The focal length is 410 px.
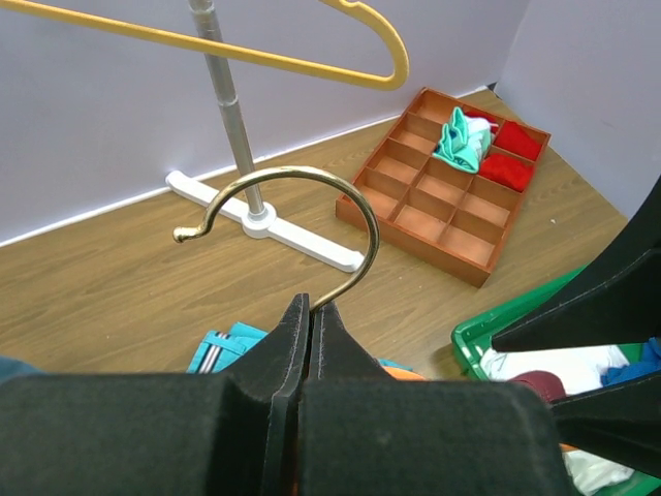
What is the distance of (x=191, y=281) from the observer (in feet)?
2.04

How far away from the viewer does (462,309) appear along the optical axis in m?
0.61

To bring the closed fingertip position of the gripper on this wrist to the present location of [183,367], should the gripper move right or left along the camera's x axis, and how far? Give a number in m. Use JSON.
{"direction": "left", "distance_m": 0.199}

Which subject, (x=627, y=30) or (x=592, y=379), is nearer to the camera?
(x=592, y=379)

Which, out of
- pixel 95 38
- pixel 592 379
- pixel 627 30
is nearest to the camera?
pixel 95 38

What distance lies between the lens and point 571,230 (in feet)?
2.27

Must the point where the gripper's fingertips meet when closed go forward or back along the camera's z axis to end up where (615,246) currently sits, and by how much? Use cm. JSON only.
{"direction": "forward", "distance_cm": 3.0}

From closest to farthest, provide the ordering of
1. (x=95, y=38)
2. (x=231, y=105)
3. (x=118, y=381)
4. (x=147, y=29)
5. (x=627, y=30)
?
(x=118, y=381) → (x=147, y=29) → (x=231, y=105) → (x=95, y=38) → (x=627, y=30)

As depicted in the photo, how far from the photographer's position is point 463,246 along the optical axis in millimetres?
661

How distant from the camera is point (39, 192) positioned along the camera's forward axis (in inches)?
24.62

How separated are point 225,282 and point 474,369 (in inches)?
14.76

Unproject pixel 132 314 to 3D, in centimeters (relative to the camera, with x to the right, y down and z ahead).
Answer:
(-29.4, 9.1, 59.0)

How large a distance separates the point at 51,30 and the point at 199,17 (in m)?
0.24

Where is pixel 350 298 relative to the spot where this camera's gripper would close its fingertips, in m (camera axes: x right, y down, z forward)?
(0.033, 0.049, 0.463)

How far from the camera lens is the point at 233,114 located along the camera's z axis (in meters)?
0.47

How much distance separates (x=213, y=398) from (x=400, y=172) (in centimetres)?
73.2

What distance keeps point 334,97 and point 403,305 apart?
1.305ft

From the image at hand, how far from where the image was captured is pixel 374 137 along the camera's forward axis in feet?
2.63

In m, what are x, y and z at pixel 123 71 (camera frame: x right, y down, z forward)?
(-0.286, -0.247, 0.545)

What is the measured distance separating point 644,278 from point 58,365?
65.0 cm

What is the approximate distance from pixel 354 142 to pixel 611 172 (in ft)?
1.59

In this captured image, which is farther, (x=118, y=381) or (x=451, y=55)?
(x=451, y=55)

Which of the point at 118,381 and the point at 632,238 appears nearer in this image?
the point at 118,381

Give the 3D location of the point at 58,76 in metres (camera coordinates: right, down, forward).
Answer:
(-0.356, -0.228, 0.517)

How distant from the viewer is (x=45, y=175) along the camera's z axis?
0.61 meters

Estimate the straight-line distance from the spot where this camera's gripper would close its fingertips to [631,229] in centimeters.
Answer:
14.0

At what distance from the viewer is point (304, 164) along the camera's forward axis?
0.76 m
